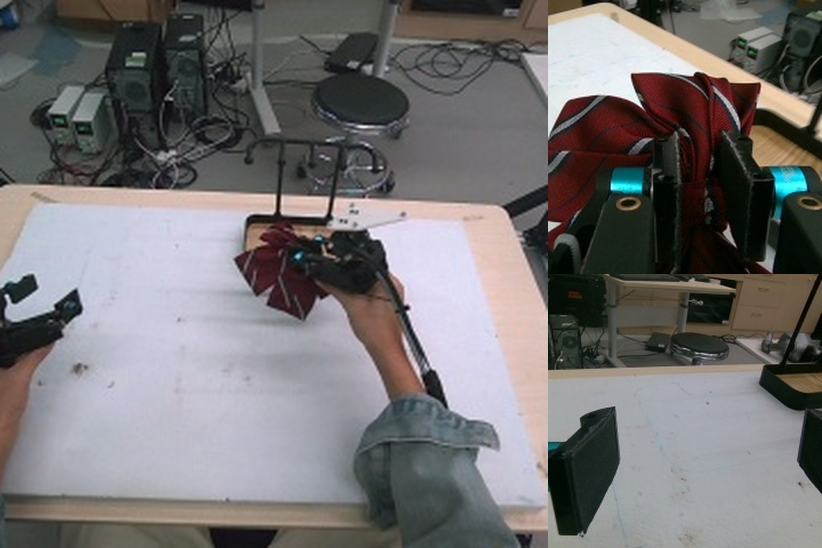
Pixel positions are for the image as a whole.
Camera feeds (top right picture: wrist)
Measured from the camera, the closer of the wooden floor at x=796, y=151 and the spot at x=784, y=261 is the spot at x=784, y=261.
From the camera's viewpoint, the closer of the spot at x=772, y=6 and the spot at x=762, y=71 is the spot at x=762, y=71.
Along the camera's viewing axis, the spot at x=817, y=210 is 7 cm out.
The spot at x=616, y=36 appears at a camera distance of 48 cm.
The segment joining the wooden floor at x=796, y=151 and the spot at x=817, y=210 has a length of 22 cm.
